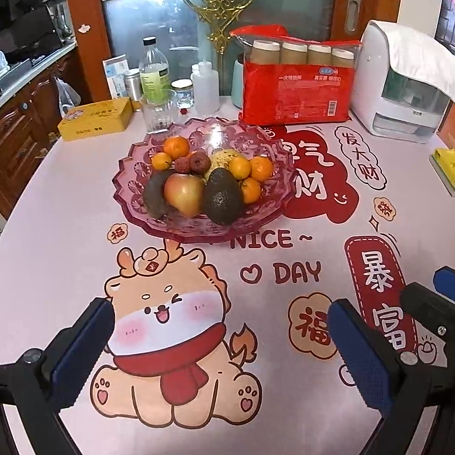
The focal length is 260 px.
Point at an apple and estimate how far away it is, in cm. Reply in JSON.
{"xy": [182, 193], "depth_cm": 36.2}
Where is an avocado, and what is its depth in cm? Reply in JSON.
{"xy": [223, 197], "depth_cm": 34.9}
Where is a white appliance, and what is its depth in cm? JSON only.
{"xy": [396, 106], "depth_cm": 46.1}
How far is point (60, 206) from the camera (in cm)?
43.8
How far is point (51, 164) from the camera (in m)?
0.522
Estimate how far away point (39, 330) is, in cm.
29.7
